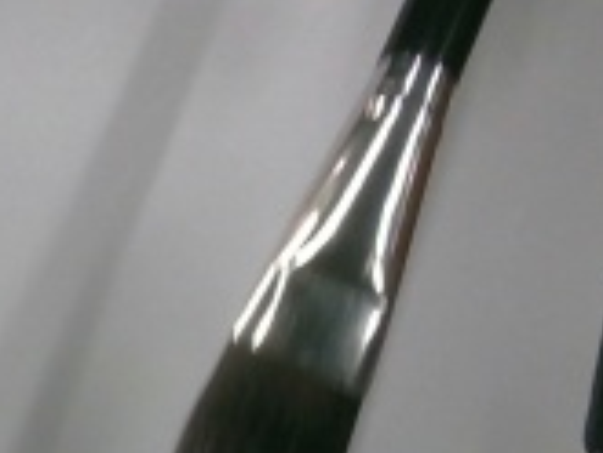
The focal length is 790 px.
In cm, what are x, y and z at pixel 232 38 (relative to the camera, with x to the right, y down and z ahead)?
(-1.8, -4.6, 19.7)

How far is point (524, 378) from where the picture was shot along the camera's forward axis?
0.183 m

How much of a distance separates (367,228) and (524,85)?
11.9 centimetres

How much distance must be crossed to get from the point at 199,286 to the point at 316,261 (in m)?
0.071

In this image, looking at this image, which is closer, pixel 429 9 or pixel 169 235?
pixel 429 9

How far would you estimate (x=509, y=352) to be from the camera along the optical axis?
0.605ft

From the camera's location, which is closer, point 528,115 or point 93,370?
point 93,370

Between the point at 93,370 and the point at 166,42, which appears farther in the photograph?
the point at 166,42

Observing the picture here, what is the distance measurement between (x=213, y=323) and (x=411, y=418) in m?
0.046

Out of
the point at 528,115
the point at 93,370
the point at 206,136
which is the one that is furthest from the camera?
the point at 528,115

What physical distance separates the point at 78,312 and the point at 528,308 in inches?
3.93

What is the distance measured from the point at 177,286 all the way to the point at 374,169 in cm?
7.4

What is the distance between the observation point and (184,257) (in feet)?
0.571

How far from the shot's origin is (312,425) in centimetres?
9.9

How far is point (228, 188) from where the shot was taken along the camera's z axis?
18.3cm

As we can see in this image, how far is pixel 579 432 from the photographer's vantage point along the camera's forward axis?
0.181 meters

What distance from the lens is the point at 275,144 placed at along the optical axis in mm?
190

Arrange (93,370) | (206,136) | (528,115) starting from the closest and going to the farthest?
(93,370) < (206,136) < (528,115)

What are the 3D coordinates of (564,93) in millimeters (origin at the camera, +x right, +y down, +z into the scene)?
(63, -33, 214)

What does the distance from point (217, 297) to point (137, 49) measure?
0.213ft

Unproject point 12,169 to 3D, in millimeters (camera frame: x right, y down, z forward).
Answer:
(-65, -13, 171)

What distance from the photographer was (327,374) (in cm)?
10.1

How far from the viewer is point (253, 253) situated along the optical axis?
0.178m
